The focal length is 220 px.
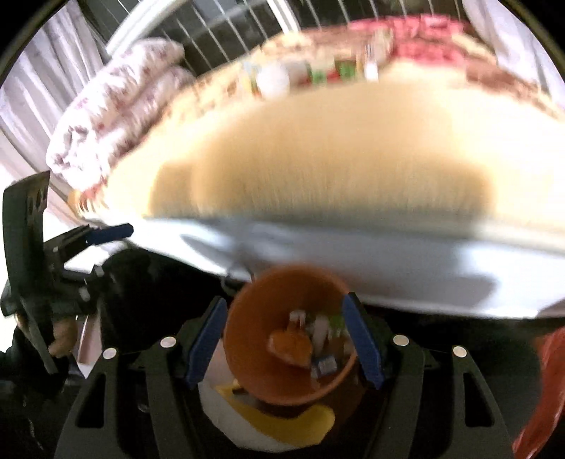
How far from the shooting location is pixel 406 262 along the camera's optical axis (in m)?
0.247

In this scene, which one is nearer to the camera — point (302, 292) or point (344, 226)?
point (344, 226)

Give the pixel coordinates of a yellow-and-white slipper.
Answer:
(275, 427)

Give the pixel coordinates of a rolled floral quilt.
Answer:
(117, 113)

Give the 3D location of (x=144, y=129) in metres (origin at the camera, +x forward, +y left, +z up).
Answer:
(0.515, 0.445, 0.369)

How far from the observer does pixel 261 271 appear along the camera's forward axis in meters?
0.508

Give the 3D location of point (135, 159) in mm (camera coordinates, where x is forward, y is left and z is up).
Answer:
(326, 291, 165)

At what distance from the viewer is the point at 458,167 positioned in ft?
0.298

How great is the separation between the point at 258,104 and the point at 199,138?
2.99 inches

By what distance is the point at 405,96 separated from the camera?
12.2 cm

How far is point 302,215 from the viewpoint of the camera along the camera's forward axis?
165 millimetres

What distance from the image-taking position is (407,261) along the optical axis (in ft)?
0.803

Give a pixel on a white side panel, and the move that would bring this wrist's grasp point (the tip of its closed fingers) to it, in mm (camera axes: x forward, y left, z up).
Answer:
[388, 261], offset (135, -138, 14)

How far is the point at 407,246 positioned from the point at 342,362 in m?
0.367

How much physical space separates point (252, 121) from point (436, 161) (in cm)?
15.4

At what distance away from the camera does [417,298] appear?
36.3cm

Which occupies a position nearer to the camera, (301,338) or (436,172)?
(436,172)

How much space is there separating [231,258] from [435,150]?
0.448 meters

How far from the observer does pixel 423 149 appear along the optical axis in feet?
0.332

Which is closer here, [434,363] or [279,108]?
[434,363]
